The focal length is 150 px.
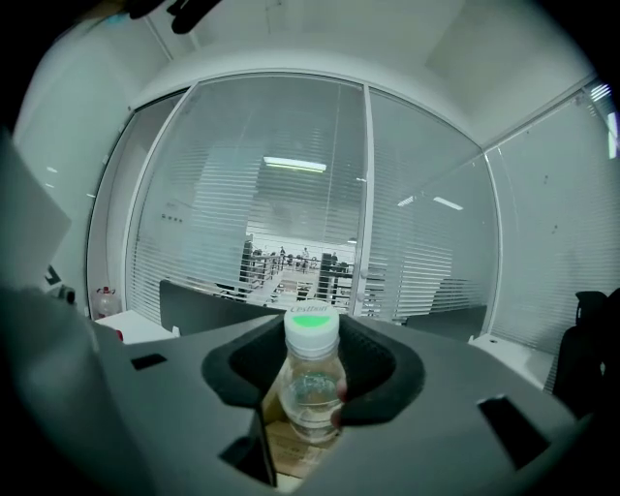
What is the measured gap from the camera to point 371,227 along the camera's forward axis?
57.5 centimetres

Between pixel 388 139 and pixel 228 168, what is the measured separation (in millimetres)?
835

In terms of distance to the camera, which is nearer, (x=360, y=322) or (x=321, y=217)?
(x=360, y=322)

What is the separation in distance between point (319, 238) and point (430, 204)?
0.613m

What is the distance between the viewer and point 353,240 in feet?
1.973

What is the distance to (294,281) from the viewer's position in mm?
585

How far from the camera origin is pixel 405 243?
1.949 ft

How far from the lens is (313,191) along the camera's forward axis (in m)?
0.606

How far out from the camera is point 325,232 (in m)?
0.600

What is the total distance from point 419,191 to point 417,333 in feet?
2.673

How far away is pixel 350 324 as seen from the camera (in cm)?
8.8

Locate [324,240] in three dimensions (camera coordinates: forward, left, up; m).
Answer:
(0.598, -0.052, 0.009)

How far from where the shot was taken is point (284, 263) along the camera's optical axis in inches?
23.16

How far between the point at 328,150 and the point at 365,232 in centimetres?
42.4

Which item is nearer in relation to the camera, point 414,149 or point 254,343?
point 254,343

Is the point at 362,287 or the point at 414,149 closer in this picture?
the point at 362,287

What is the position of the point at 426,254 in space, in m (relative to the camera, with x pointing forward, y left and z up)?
(0.599, -0.558, -0.055)

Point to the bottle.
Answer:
(311, 379)
